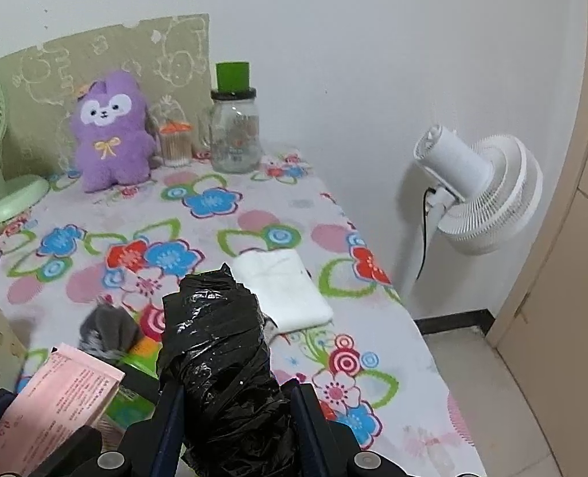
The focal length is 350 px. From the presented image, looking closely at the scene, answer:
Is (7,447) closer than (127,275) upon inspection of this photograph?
Yes

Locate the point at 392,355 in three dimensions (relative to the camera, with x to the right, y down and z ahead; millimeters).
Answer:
(88, 98, 287)

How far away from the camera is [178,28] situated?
1.792 ft

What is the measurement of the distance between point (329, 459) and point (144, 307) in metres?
0.281

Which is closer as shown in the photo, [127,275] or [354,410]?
[354,410]

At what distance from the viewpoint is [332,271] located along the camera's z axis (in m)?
0.380

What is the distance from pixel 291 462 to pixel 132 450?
0.154 ft

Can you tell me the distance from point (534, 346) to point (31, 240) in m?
1.452

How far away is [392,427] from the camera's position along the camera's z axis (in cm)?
22.9

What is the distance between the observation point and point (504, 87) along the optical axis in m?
0.748

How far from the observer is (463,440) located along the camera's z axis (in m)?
0.219

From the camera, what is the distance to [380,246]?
3.090 feet

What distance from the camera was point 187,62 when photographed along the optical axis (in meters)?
0.587

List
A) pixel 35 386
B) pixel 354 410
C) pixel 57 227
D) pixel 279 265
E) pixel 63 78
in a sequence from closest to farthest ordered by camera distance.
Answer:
pixel 35 386 → pixel 354 410 → pixel 279 265 → pixel 57 227 → pixel 63 78

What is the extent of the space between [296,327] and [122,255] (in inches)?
8.88

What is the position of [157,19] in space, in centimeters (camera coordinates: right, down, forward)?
(-22.2, -41.8, 52.4)

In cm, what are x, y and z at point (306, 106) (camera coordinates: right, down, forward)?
(3.2, -27.3, 69.3)

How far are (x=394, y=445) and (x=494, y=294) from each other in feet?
4.043

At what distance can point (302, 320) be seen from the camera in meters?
0.296

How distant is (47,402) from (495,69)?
100.9 centimetres

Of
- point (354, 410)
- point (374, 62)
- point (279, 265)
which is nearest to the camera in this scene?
point (354, 410)

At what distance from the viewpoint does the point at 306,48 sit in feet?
2.058

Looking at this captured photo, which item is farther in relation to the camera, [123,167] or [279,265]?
[123,167]
